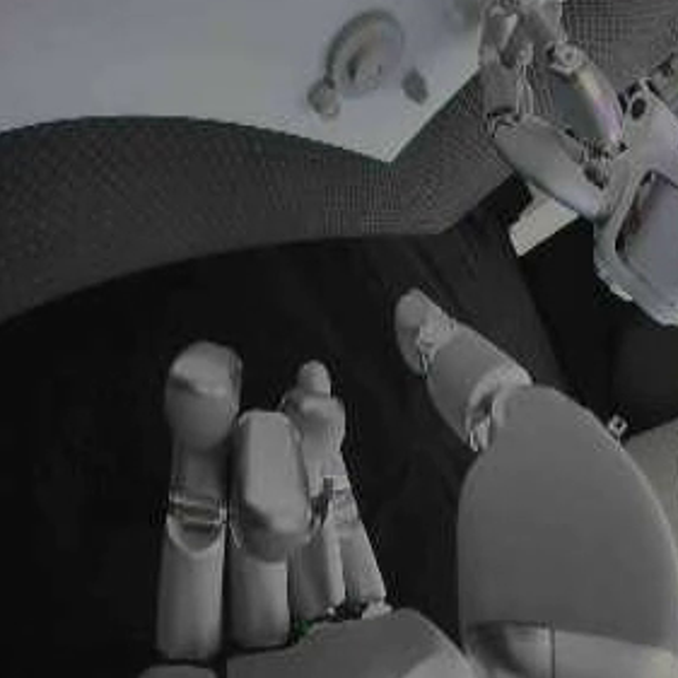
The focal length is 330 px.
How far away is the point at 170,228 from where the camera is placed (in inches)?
10.45

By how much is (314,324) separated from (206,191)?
0.527 metres

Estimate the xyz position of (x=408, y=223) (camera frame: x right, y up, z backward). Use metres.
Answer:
(0.132, 0.185, -0.623)

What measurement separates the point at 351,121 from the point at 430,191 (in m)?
0.297

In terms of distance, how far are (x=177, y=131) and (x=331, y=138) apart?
14.6 cm

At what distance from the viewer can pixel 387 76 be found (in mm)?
228

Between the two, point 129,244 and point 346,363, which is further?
point 346,363

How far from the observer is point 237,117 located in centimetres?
21.6

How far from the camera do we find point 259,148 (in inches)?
10.25

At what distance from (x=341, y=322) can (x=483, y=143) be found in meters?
0.479

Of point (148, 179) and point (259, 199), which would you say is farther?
point (259, 199)

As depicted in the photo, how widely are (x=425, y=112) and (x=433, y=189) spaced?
22.2cm

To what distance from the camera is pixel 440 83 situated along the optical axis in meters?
0.292

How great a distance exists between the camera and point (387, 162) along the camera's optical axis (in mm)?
392

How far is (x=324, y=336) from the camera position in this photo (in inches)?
31.19

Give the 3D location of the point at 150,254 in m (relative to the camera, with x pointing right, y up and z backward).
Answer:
(-0.171, 0.067, -0.274)

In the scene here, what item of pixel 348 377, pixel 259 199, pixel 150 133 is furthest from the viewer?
pixel 348 377

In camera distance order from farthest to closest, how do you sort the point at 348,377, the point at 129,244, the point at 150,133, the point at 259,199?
the point at 348,377 → the point at 259,199 → the point at 129,244 → the point at 150,133

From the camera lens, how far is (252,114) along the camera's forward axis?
0.222m

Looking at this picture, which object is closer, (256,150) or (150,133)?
(150,133)

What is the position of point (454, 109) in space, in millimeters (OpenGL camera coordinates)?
(128, 228, -351)

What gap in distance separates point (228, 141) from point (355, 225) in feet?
0.969

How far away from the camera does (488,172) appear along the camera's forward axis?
0.585 meters
